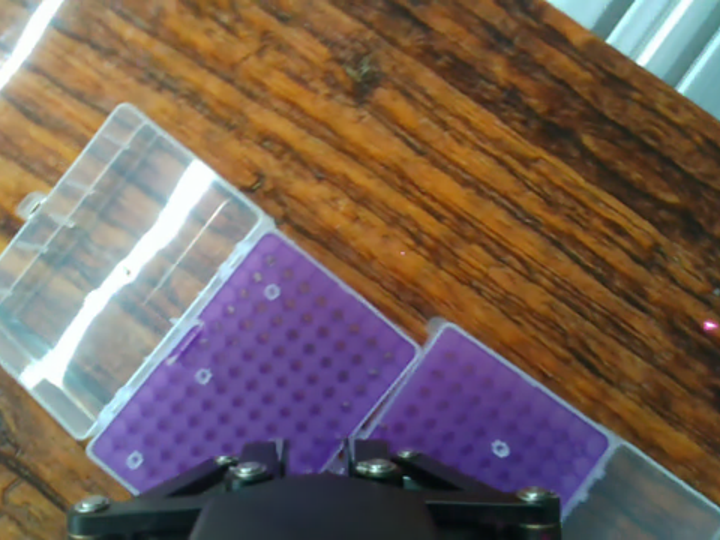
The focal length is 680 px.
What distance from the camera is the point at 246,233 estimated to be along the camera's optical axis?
316mm

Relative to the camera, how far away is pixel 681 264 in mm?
319

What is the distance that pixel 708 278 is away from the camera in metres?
0.319

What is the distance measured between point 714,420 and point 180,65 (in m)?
0.296

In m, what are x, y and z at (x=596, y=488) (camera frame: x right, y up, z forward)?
(0.108, -0.100, 0.318)

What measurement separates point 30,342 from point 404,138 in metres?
0.201

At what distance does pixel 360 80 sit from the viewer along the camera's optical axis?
0.316 meters

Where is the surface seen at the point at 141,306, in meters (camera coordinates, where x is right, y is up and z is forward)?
(-0.103, -0.017, 0.316)

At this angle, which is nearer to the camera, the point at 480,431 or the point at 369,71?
the point at 480,431

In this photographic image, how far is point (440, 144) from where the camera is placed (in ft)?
1.041

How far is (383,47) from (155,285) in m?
0.155

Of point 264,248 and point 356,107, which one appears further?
point 356,107

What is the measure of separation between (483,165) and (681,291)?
0.350 ft

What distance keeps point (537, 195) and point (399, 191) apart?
2.50 inches

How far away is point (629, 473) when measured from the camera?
1.042 ft

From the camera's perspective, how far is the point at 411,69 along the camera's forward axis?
0.316 m

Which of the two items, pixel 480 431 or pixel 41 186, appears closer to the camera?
pixel 480 431

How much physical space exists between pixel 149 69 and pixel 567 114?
19.6 cm

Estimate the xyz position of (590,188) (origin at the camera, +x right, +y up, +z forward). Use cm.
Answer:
(10.6, 3.8, 31.8)

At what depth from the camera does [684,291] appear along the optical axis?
12.57 inches

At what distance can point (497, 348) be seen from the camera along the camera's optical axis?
1.042 ft
